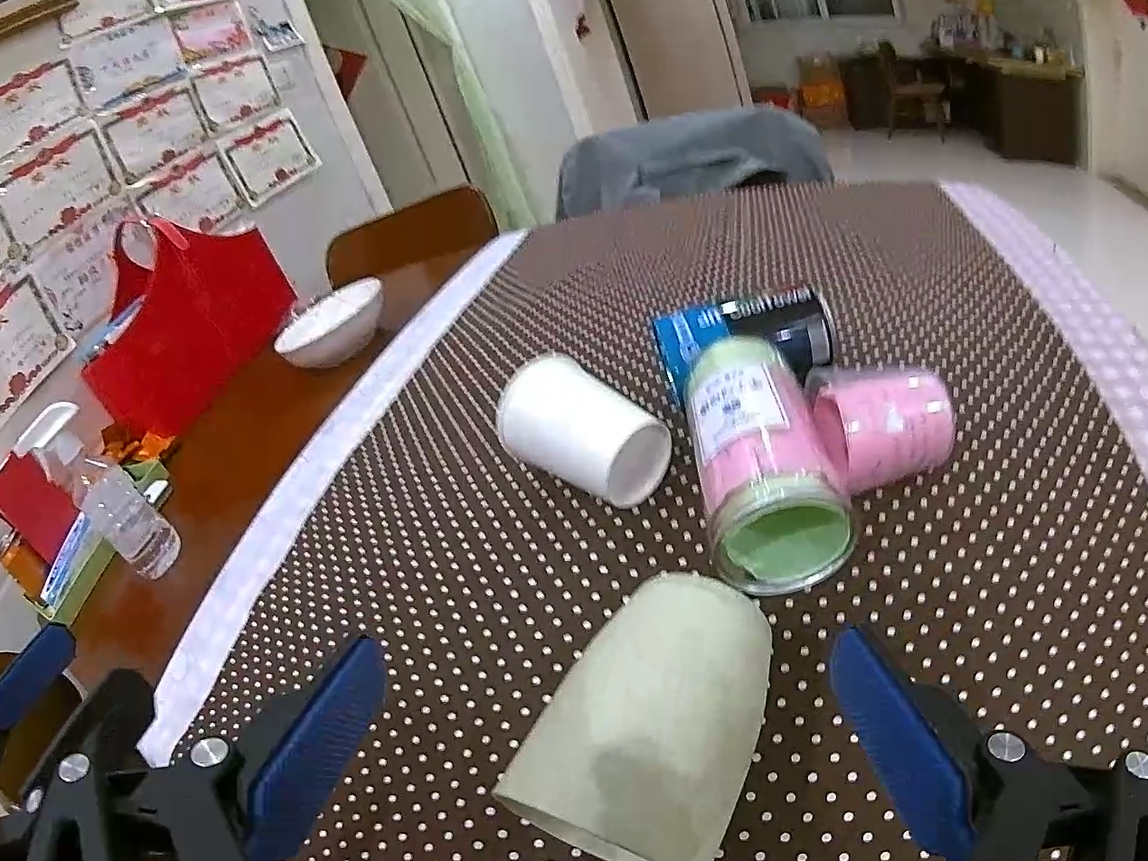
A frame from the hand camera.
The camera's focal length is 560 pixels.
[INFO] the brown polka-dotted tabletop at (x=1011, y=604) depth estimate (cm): 21
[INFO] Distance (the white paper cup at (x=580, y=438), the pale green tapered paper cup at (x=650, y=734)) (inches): 7
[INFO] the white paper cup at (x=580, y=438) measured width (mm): 59
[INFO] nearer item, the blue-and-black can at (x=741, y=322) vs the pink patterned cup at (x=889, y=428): pink patterned cup
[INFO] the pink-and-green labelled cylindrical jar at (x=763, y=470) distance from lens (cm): 23
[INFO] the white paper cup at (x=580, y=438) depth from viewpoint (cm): 30
